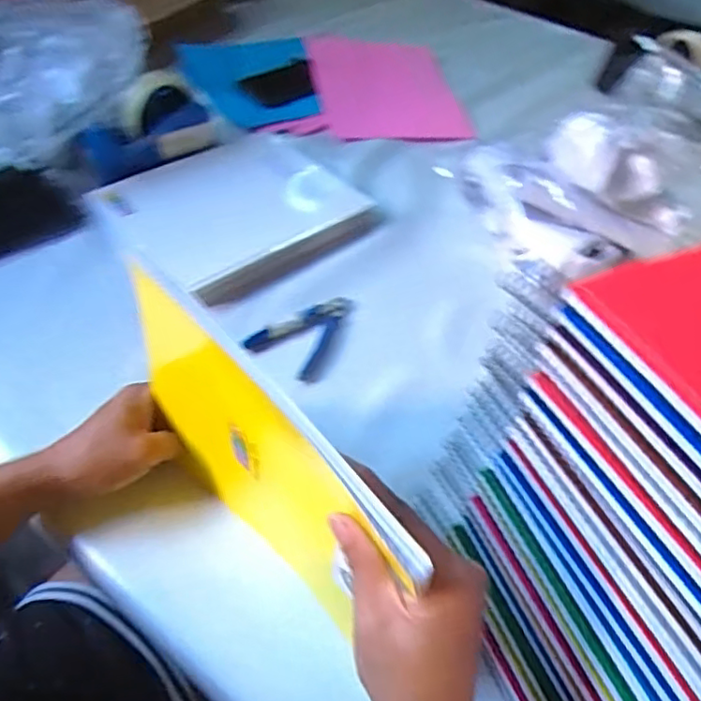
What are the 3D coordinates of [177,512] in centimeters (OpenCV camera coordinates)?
(-13.1, 12.3, 46.9)

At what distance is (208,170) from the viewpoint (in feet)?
2.38

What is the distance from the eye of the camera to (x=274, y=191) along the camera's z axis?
0.72m

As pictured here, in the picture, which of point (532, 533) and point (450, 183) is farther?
point (450, 183)

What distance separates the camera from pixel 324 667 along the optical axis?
1.337 ft

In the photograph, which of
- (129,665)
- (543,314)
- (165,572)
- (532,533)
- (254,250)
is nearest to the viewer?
(543,314)

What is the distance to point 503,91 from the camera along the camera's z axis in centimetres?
102.0

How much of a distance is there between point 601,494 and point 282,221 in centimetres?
47.3

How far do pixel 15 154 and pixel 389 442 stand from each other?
0.51 meters

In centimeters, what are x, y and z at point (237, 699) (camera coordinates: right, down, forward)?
(-7.3, 22.5, 39.8)

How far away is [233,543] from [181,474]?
2.72 inches

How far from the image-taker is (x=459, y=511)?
1.400 ft

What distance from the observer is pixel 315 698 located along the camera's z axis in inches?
15.58

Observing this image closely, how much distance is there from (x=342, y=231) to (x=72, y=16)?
0.38m

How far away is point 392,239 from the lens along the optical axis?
0.73 m

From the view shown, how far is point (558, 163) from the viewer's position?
0.72 m

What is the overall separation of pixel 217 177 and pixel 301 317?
0.22 metres

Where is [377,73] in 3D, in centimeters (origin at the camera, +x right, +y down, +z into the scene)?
(4.3, -45.1, 100.6)

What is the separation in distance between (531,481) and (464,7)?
1.18 metres

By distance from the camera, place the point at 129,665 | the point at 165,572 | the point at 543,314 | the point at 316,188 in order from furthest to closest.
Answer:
1. the point at 316,188
2. the point at 129,665
3. the point at 165,572
4. the point at 543,314

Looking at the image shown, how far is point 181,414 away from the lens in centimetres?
46.8

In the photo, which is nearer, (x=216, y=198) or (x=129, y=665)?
(x=129, y=665)

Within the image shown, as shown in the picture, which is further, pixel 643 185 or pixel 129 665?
pixel 643 185
